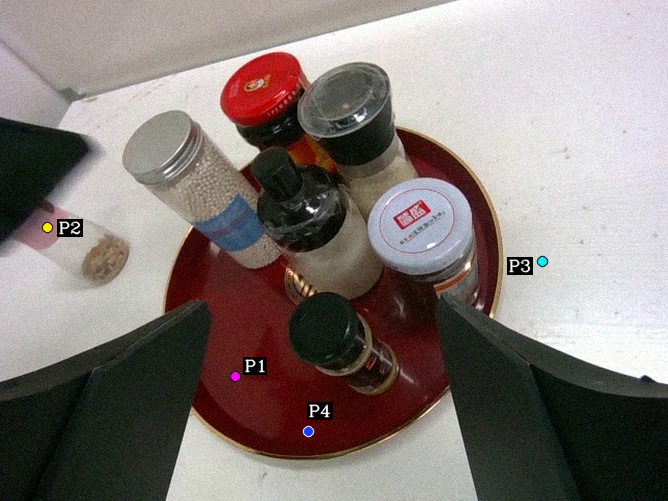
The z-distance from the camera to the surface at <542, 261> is 12 inches.
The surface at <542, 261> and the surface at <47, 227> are 18 inches apart.
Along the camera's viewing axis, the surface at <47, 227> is 16 inches out.
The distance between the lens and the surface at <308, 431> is 12 inches.
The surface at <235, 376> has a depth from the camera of 14 inches.
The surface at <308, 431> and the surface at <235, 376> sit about 3 inches from each other.
